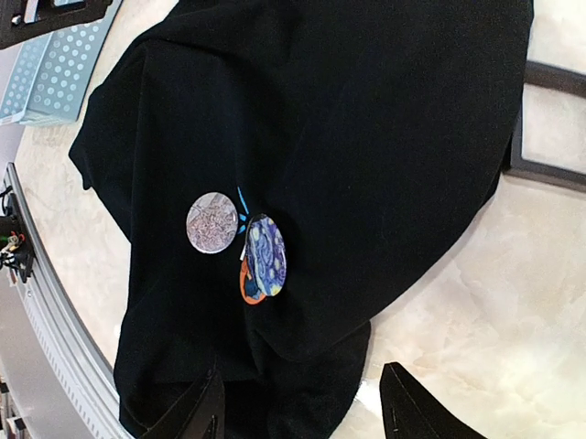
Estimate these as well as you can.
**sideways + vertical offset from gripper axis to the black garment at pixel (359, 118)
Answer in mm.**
right by 31 millimeters, up by 71 millimeters

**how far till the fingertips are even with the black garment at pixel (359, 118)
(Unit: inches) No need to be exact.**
4 inches

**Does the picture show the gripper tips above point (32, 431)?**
yes

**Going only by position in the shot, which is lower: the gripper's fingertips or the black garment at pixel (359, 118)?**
the gripper's fingertips

